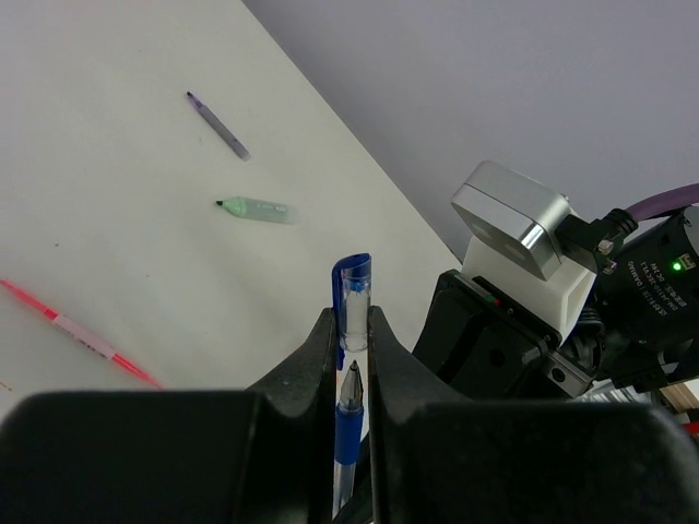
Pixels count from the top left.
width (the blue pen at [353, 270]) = 0.4 inches
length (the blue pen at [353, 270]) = 1.2 inches
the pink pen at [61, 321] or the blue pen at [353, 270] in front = the blue pen
